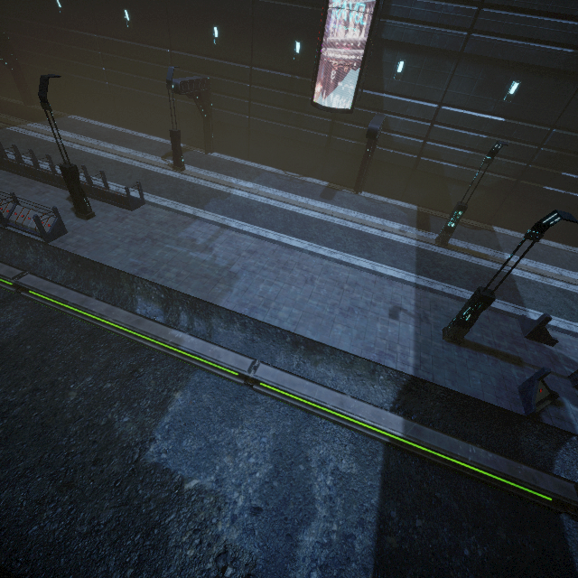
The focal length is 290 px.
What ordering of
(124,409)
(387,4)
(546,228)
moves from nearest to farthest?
1. (546,228)
2. (124,409)
3. (387,4)

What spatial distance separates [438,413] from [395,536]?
3919mm

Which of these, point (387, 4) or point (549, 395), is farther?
point (387, 4)

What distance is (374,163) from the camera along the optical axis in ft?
65.1

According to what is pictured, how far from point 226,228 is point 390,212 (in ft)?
35.9

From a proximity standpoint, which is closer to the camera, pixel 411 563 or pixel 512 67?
pixel 411 563

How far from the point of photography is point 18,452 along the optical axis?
7715 mm

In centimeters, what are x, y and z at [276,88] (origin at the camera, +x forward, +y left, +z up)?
(1908, 80, 1321)

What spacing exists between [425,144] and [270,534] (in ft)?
67.9

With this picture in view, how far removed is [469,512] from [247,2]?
1003 inches

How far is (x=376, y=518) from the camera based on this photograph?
766cm

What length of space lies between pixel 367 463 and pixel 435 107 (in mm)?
18795

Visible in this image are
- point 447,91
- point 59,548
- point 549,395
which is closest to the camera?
point 59,548

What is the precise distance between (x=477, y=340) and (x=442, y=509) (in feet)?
20.6

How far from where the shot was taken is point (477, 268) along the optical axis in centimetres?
1540

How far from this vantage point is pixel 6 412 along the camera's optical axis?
839 cm

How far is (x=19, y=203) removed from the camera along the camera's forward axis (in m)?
13.0

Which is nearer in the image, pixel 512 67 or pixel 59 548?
pixel 59 548

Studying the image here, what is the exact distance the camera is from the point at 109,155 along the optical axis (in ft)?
65.6

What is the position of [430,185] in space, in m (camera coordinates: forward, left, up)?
(19.55, -9.56, 6.99)

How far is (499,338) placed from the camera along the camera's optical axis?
11.7 meters

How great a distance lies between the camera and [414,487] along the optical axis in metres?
8.34

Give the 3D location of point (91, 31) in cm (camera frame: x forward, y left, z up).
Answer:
(2073, 1416, 1850)
